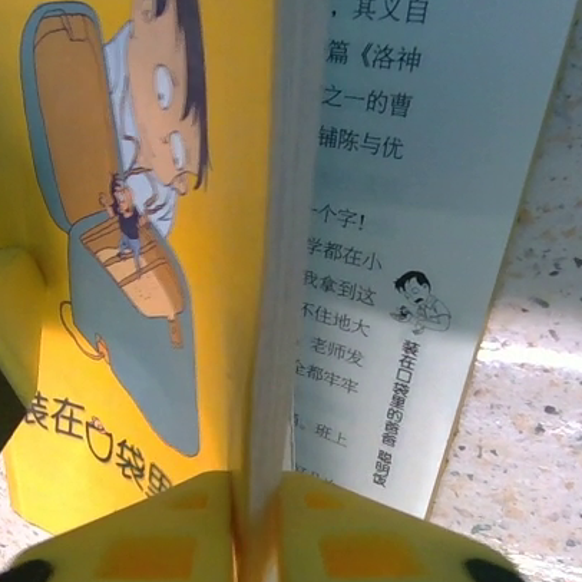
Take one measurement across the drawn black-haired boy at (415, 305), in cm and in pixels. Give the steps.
Actual span ~ 1.3 cm
Edge pixels: (397, 278), (430, 328)
Span in the image = sqrt((430 - 397)**2 + (328 - 278)**2) = 60 px
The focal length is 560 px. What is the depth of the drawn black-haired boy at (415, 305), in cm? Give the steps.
Distance from the camera = focal length * actual span / span in the image = 560 * 1.3 / 60 = 12.1 cm
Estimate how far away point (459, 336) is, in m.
0.12
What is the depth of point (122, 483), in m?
0.17
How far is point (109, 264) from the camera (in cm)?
13.9
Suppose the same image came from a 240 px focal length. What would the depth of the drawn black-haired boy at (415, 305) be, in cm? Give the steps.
Distance from the camera = focal length * actual span / span in the image = 240 * 1.3 / 60 = 5.2 cm
